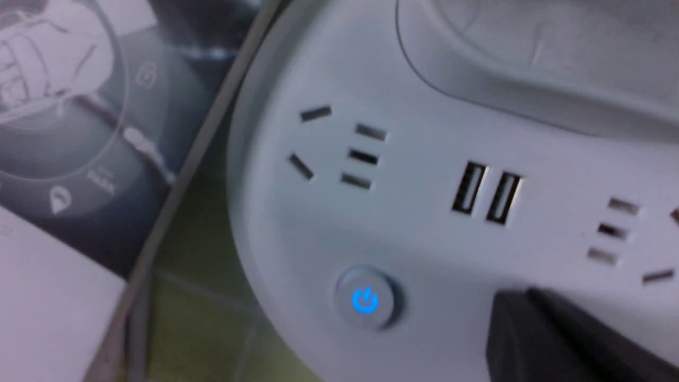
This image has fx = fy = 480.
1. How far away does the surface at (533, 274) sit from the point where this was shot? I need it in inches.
4.7 inches
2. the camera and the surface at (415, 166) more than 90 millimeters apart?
yes
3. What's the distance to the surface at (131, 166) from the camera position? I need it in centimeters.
11.7 centimeters
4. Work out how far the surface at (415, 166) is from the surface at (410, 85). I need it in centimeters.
2.0 centimeters
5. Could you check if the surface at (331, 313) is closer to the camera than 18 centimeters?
yes
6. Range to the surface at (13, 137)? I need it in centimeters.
11.9 centimeters
